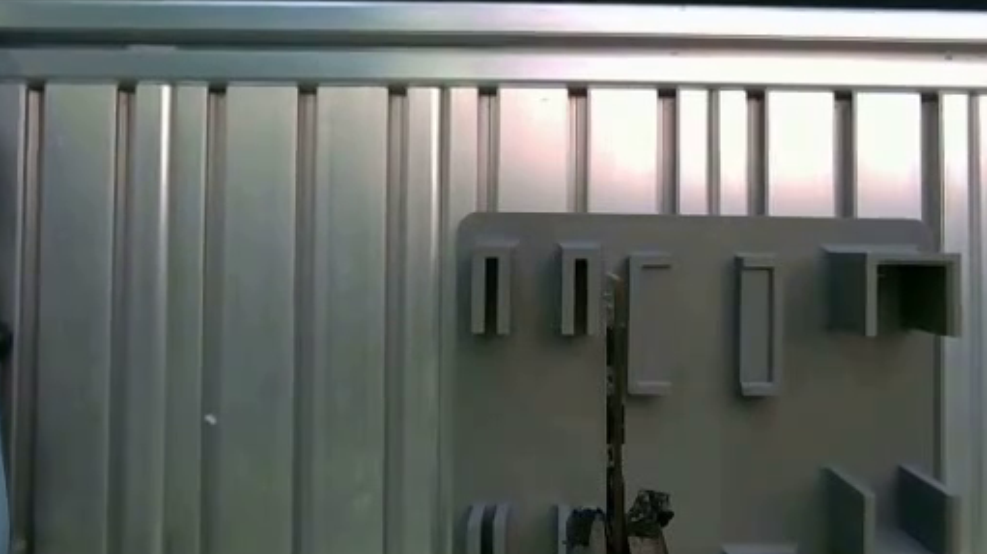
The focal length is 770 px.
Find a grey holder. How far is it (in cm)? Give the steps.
Location: (872, 275)
Edges: (830, 292), (959, 288)
Span in the image = sqrt((959 - 830)**2 + (292 - 288)**2) = 129 px
Physical span ~ 4.9 cm
Distance = focal length * physical span / span in the image = 770 * 4.9 / 129 = 29.2 cm
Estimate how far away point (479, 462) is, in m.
0.326
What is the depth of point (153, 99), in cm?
33.2
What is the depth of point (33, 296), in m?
0.330
